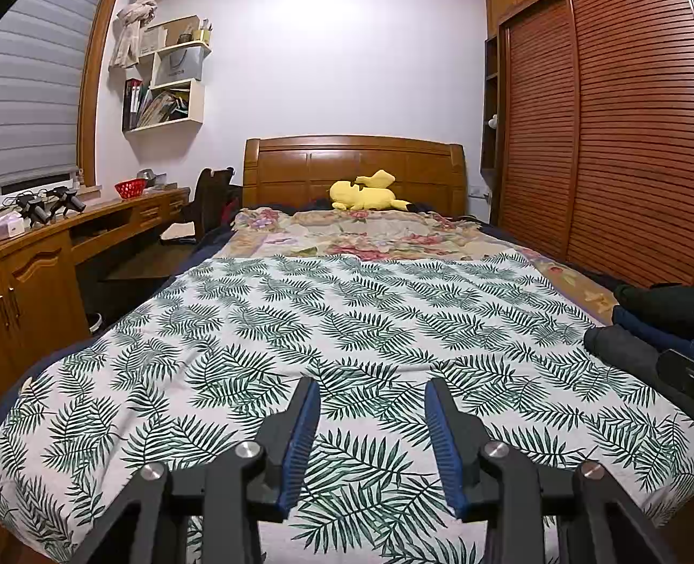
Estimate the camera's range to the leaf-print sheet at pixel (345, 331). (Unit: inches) 26.3 in, roughly.
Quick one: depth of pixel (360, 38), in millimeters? About 1828 mm from the camera.
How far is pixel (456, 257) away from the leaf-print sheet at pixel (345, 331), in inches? Best guess: 28.5 in.
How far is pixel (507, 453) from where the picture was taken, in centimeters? Estimated at 6.7 cm.
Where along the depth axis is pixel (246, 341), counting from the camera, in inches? 23.9 in.
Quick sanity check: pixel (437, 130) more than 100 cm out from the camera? yes
